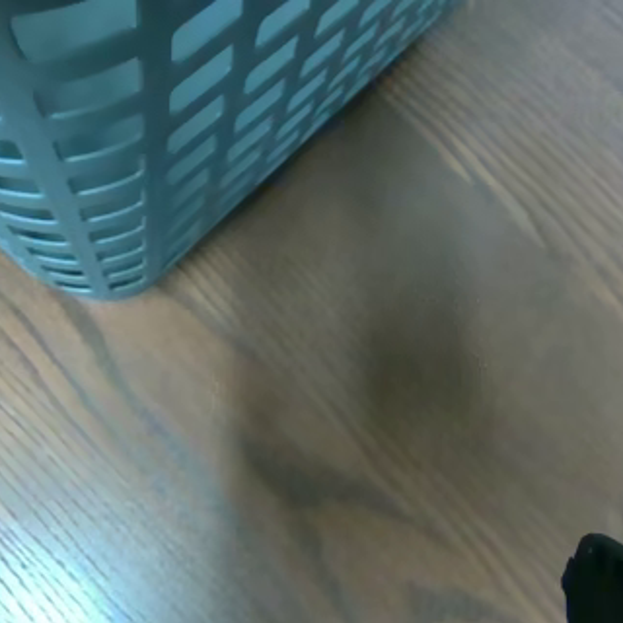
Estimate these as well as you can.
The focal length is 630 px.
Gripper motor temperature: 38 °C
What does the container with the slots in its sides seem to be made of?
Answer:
It seems to be made of plastic.
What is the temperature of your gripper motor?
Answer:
My gripper motor is at 38 °C.
Relative to the gripper, where exactly is the basket located at [133, 135]: left/right, above/below, ahead/behind (meters)? Roughly is fine. Format: JSON Count right and up and forward as positive.
Answer:
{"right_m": -0.03, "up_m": 0.05, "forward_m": 0.11}
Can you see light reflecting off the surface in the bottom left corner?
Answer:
Yes, there's a bright glare.
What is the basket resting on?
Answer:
On a wood-grain surface.
